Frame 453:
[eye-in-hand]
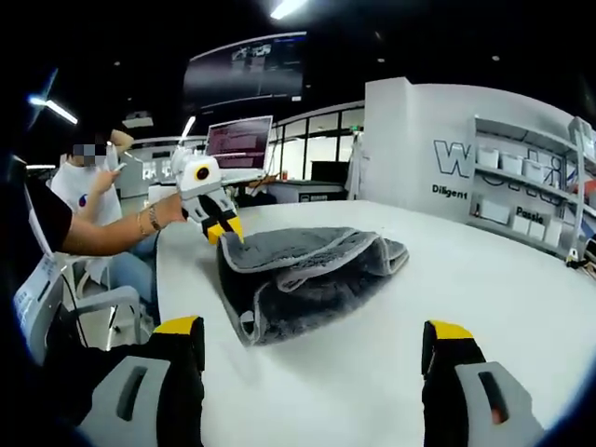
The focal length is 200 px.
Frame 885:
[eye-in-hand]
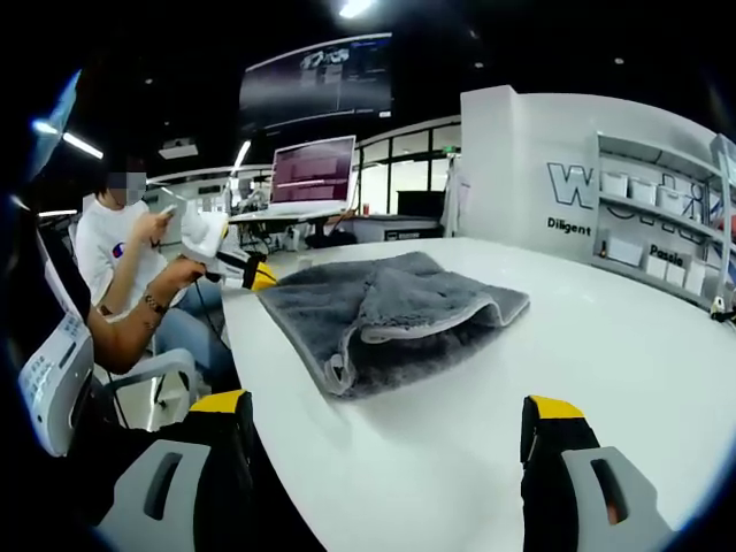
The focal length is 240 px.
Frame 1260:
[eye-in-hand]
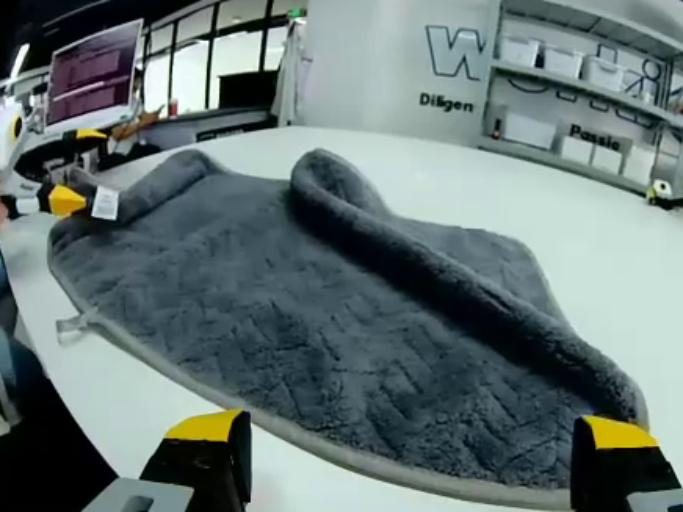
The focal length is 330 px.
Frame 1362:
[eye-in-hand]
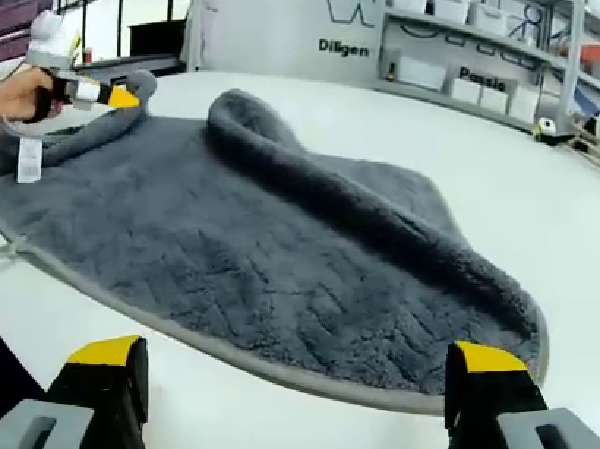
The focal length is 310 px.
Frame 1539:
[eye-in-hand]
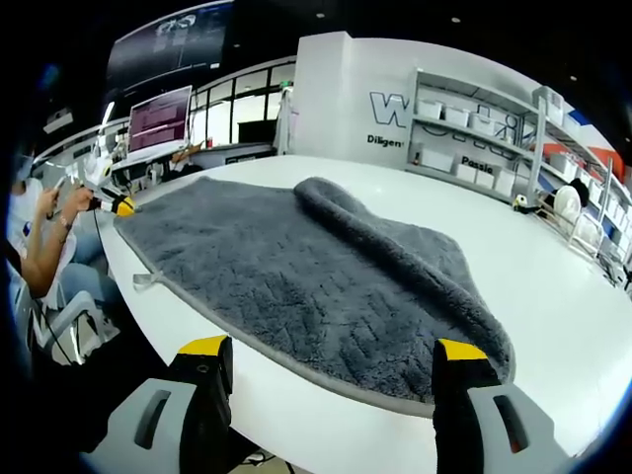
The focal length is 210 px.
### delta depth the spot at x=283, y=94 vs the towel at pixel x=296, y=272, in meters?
2.04 m

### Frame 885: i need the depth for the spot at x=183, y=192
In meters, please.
4.33 m

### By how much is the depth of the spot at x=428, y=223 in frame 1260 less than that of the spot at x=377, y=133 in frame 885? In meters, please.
4.08 m

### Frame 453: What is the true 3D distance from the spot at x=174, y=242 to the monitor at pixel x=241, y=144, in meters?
0.51 m

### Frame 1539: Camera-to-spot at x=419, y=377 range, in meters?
0.12 m

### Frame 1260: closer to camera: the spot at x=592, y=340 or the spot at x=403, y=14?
The spot at x=592, y=340

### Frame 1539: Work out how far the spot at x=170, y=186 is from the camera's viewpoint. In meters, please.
0.54 m

